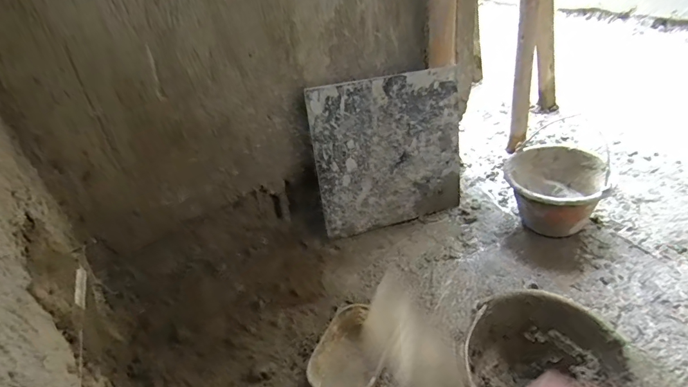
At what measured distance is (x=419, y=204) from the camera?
3.775 feet

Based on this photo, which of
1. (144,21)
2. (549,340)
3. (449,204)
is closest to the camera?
(549,340)

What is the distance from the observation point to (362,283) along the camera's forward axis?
991 millimetres

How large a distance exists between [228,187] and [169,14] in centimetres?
38.9

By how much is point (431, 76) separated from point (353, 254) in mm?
490

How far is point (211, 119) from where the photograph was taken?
900 millimetres

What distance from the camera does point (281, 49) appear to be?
2.993ft

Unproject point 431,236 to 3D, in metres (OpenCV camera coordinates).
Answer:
(0.234, 0.115, 1.089)

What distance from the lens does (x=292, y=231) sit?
1125 mm

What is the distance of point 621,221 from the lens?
1.058 metres

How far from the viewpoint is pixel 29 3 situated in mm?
687

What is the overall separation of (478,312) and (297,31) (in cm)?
68.0

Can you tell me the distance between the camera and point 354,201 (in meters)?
1.081

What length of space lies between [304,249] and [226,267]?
19.7cm

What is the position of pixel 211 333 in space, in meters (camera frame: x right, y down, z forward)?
(-0.283, 0.301, 0.908)

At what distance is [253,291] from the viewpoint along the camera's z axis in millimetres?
994

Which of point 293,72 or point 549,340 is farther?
point 293,72

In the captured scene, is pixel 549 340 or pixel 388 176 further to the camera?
pixel 388 176

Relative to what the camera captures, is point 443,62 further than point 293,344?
Yes

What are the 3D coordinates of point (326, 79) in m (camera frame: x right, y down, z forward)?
(-0.040, -0.275, 0.995)

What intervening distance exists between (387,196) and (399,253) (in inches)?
6.31

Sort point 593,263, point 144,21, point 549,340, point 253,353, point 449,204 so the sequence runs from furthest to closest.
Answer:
point 449,204 → point 593,263 → point 253,353 → point 144,21 → point 549,340

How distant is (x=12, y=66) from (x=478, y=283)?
0.985 meters
